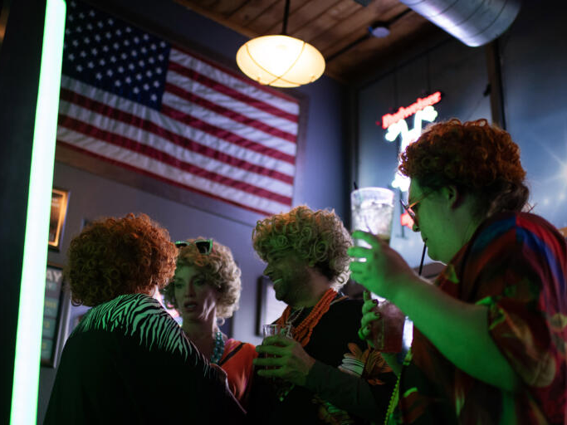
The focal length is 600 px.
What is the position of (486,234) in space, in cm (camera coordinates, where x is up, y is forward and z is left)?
(-4, 106, -36)

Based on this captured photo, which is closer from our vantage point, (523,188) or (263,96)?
(523,188)

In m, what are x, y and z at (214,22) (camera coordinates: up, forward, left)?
(1.79, 5.64, 0.65)

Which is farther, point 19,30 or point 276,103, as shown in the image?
point 276,103

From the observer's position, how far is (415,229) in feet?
4.47

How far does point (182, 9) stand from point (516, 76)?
2987 millimetres

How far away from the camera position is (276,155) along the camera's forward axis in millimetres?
5621

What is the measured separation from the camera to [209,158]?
513 centimetres

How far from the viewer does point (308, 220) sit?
86.9 inches

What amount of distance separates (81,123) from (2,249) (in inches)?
93.6

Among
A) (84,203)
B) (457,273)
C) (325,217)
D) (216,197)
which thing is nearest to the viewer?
(457,273)

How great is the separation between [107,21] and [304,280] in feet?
11.5

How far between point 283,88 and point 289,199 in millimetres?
1143

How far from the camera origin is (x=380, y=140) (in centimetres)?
610

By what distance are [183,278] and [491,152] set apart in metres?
2.09

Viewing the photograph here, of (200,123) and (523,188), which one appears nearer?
(523,188)

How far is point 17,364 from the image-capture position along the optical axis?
2211 mm

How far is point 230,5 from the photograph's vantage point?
5.56 meters

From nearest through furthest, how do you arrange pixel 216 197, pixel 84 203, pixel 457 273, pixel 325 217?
1. pixel 457 273
2. pixel 325 217
3. pixel 84 203
4. pixel 216 197

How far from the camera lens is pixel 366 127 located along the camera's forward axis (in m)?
6.32

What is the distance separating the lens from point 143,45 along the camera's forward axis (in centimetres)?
497

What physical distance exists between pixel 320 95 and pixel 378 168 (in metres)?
1.03

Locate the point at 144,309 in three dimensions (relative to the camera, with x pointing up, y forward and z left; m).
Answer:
(-0.26, 1.60, 0.37)
